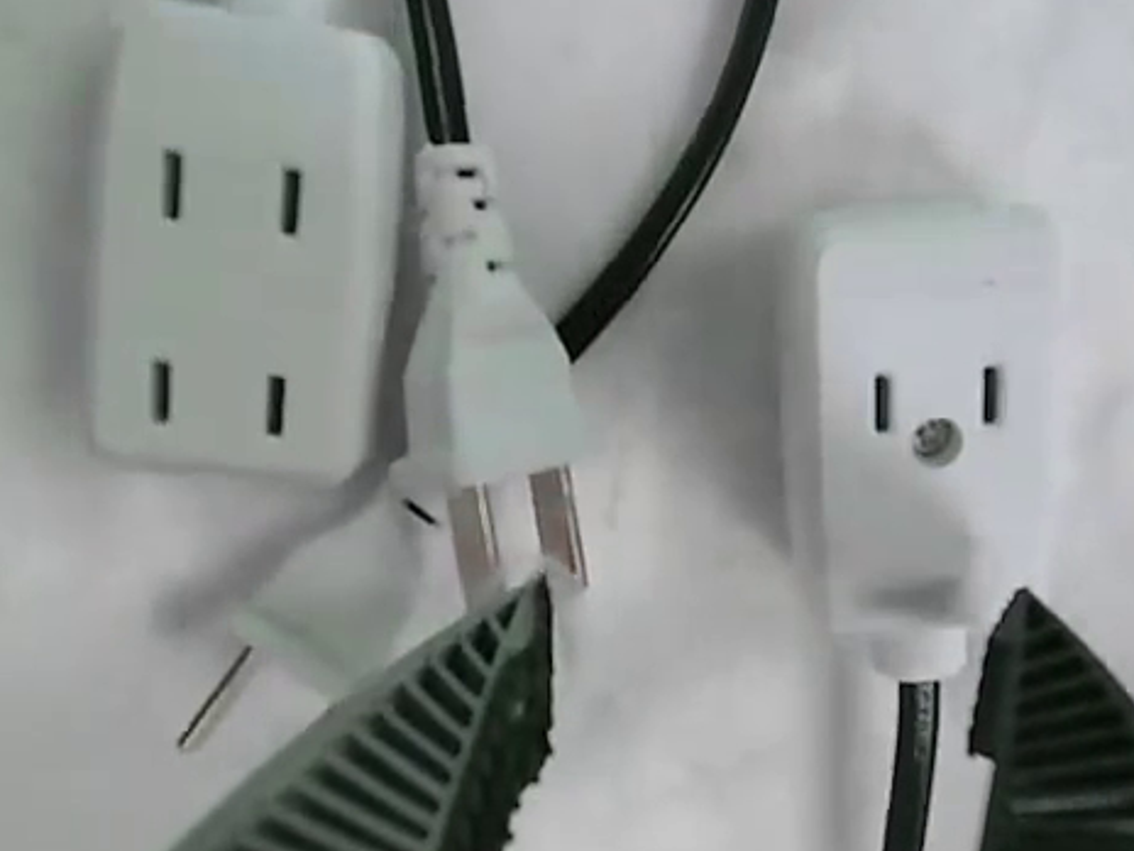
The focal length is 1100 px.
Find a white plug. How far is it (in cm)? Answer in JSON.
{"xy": [920, 302], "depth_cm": 12.4}
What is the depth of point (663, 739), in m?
0.154
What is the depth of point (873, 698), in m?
0.153
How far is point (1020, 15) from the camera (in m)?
0.136
